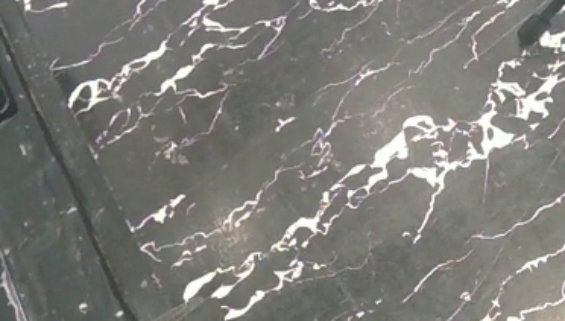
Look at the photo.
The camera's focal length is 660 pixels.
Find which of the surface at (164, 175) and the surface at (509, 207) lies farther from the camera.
The surface at (164, 175).
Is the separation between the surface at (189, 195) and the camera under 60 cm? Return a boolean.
True
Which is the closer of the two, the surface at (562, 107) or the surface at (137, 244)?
The surface at (562, 107).
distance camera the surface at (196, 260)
46.1 cm.
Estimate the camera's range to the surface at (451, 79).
45.2 cm.
